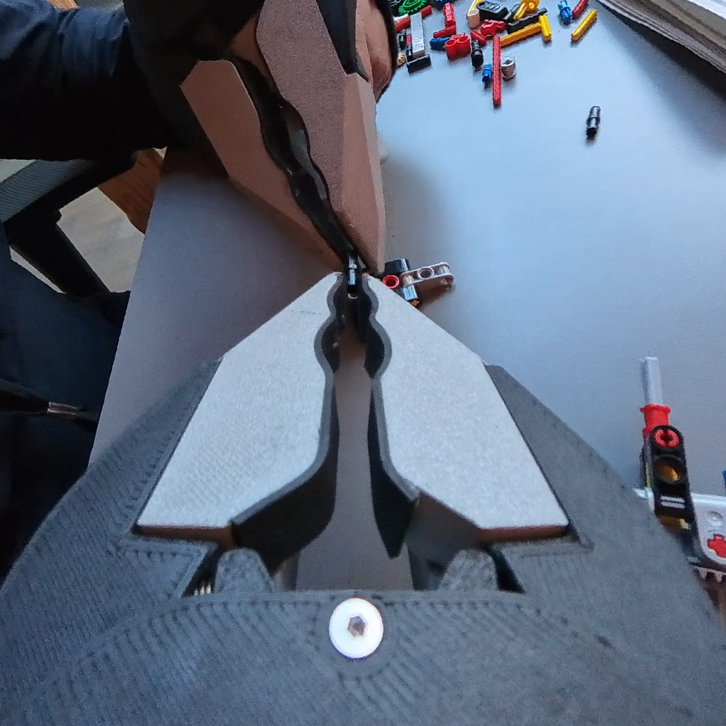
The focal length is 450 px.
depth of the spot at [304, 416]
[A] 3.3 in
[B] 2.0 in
[A]
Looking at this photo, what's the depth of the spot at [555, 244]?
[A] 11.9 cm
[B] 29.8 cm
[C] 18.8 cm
[C]
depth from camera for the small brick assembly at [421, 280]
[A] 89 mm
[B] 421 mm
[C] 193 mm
[C]
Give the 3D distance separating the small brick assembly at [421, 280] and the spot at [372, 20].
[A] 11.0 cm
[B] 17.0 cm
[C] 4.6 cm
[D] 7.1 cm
[A]
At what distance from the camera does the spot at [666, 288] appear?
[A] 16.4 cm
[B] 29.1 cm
[A]
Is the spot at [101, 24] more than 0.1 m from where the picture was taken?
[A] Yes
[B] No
[A]
